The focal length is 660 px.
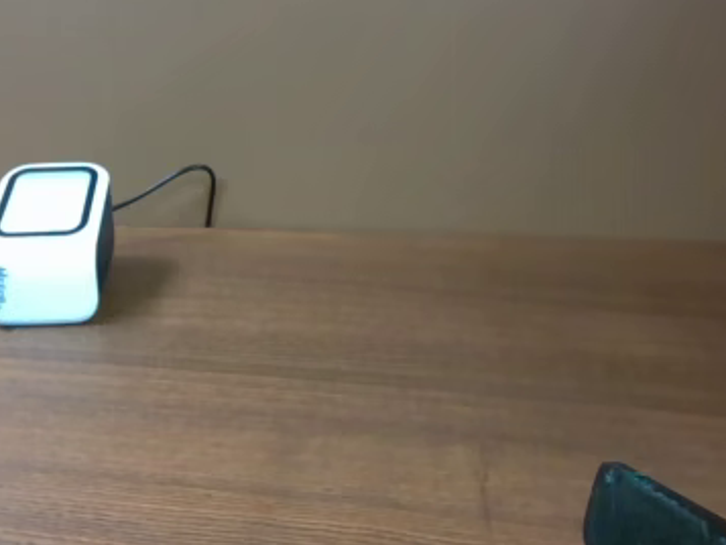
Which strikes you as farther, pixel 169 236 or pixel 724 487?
pixel 169 236

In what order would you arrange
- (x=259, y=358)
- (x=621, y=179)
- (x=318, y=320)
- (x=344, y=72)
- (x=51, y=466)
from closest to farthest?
(x=51, y=466)
(x=259, y=358)
(x=318, y=320)
(x=344, y=72)
(x=621, y=179)

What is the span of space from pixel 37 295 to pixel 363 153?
305mm

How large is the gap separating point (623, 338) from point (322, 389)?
0.221m

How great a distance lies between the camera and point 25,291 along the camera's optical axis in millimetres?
447

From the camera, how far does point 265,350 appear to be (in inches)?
17.78

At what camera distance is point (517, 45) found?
56.0 centimetres

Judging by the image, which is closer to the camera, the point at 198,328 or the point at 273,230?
the point at 198,328

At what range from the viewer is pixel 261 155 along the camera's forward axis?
0.601m

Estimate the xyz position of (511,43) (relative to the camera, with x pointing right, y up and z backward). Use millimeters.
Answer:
(121, 189, -559)

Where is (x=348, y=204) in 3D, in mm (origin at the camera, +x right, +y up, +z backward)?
(-15, 64, -625)

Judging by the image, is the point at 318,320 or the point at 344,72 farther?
the point at 344,72

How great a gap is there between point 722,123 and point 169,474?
1.735 ft

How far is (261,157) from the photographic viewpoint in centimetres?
60.1

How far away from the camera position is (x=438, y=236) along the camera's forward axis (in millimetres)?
630

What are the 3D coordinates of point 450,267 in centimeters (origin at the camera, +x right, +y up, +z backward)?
(7.2, 0.5, -57.6)

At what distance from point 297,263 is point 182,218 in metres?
0.141

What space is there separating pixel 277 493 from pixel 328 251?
28.8cm

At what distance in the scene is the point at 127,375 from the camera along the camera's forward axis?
41.6 centimetres

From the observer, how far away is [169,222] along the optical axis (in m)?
0.632

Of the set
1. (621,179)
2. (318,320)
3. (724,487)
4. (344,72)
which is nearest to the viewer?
(724,487)

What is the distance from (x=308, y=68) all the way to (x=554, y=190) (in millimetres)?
247

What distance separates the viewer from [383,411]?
1.321 ft
